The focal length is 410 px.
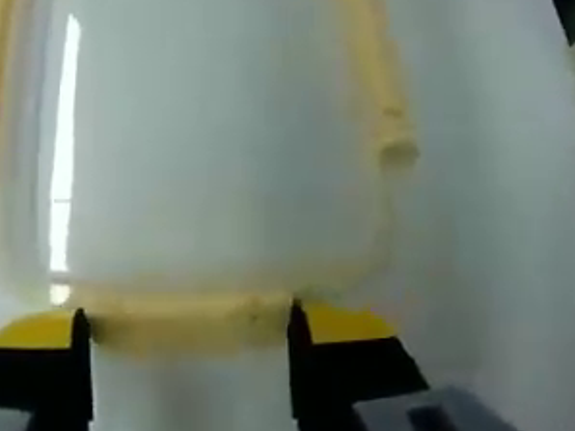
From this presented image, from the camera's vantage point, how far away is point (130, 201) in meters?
0.125

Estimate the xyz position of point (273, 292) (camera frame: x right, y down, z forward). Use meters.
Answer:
(-0.004, 0.026, 0.134)

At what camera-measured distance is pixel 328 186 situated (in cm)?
14.0

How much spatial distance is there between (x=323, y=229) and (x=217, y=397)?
6.8 cm

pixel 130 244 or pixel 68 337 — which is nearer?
pixel 68 337

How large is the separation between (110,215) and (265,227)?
0.051 metres

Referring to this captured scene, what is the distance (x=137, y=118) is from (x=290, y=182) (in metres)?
0.056

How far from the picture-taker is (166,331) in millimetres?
126

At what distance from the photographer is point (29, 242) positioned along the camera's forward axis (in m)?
0.117

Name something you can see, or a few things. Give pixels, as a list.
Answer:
- clear storage box (188, 64)

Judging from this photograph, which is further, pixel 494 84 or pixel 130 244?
pixel 494 84

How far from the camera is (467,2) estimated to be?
16.7 cm

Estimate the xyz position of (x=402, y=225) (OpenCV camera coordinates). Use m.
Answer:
(0.043, 0.005, 0.149)

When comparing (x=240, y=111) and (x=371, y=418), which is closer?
(x=371, y=418)

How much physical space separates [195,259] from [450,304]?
10.0 centimetres

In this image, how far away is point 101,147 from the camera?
0.407ft

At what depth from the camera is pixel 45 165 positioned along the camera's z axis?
119 mm

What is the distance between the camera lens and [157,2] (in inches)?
5.17
